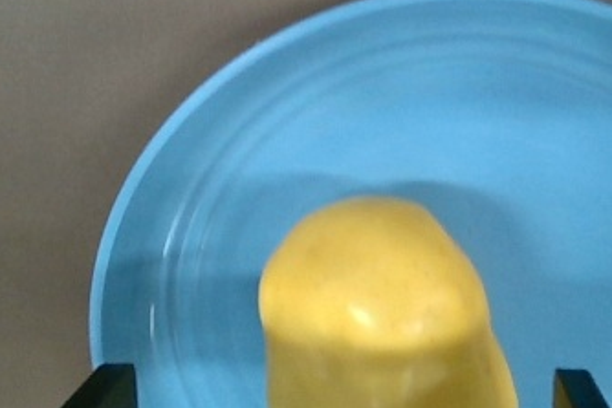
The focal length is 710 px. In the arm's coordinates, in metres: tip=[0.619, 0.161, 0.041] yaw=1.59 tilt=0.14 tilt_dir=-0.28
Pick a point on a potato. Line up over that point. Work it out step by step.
Potato: pixel (383, 388)
Spot straight below the gripper: (351, 383)
Error right in the image ≈ 0.008 m
Error up in the image ≈ 0.005 m
Image right, in the arm's axes = (cos(yaw), sin(yaw)) = (cos(1.59), sin(1.59)) = (-0.019, 1.000)
Image up, in the arm's axes = (-sin(yaw), cos(yaw)) = (-1.000, -0.019)
Move = error right × image right + error up × image up = 0.008 × (-0.019, 1.000) + 0.005 × (-1.000, -0.019) = (-0.005, 0.008) m
Target = tip + move = (0.619, 0.161) + (-0.005, 0.008) = (0.614, 0.169) m
Length of the move = √((-0.005)² + 0.008²) = 0.009 m
Lined up already (within 0.02 m)? 0.009 < 0.02, so yes
